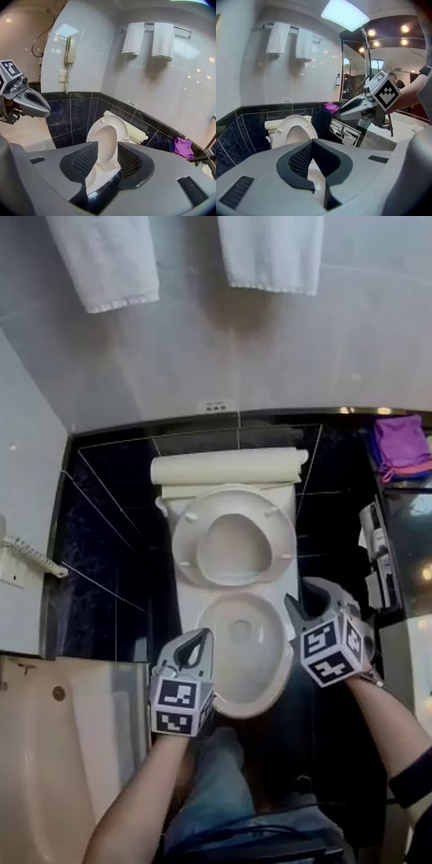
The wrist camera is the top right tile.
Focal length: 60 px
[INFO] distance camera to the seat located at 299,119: 16 inches
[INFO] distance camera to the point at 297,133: 17 inches
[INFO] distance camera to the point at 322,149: 3 inches
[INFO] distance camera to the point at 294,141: 16 inches
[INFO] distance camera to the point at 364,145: 17 inches
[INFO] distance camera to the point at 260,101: 14 inches
